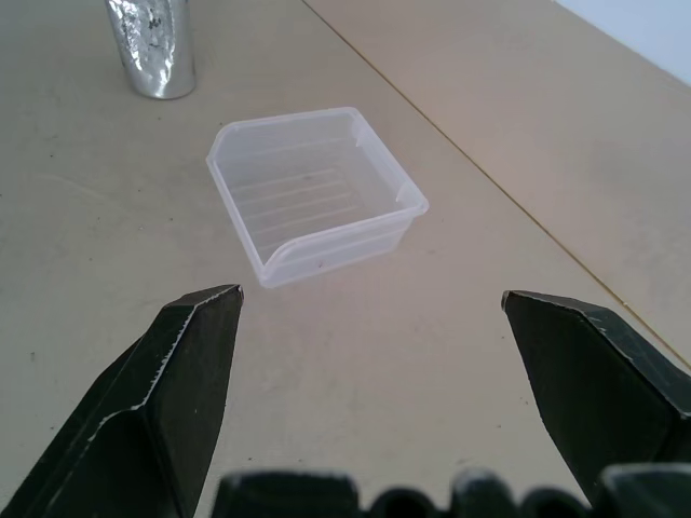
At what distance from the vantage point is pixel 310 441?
0.205 m

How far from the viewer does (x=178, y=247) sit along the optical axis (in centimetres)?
25.5

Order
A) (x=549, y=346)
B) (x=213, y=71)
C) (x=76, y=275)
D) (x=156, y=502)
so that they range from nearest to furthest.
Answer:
(x=156, y=502), (x=549, y=346), (x=76, y=275), (x=213, y=71)

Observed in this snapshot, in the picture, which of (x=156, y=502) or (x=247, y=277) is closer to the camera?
(x=156, y=502)

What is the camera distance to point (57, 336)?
0.211 meters

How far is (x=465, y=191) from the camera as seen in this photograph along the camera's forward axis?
338 millimetres

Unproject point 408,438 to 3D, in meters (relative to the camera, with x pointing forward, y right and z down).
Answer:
(0.215, 0.034, 0.091)

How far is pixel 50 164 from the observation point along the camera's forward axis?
0.271m

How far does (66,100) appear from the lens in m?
0.308

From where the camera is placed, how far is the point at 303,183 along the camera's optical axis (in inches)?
12.10

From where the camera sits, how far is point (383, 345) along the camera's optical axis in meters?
0.244

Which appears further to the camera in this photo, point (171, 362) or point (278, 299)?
point (278, 299)

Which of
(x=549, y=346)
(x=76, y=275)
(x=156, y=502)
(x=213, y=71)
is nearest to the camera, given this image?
(x=156, y=502)

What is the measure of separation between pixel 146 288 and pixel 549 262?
0.878 feet

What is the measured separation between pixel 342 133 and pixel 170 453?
0.888 ft

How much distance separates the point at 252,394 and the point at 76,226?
146 mm

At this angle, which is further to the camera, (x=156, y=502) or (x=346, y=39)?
(x=346, y=39)

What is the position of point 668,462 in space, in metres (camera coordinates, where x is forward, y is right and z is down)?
(0.060, 0.046, 0.029)

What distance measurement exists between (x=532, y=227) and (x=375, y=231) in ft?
0.461

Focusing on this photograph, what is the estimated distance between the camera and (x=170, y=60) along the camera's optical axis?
0.307m

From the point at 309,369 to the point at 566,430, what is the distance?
0.525ft

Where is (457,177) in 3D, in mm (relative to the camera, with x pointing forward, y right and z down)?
(346, 94, -66)

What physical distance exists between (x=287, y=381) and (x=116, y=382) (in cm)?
16.6
